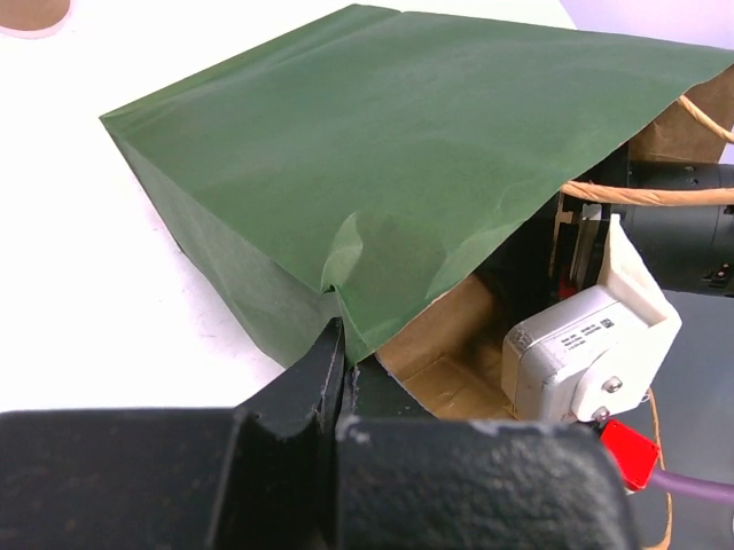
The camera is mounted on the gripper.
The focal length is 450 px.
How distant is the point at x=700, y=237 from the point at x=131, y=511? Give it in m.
0.210 meters.
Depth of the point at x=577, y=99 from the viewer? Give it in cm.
15.2 centimeters.
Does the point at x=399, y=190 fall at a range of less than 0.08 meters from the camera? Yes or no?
No.
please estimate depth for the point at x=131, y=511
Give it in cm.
2.9 centimeters.
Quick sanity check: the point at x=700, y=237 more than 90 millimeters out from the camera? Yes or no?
Yes.
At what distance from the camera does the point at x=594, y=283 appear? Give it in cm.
17.8 centimeters.
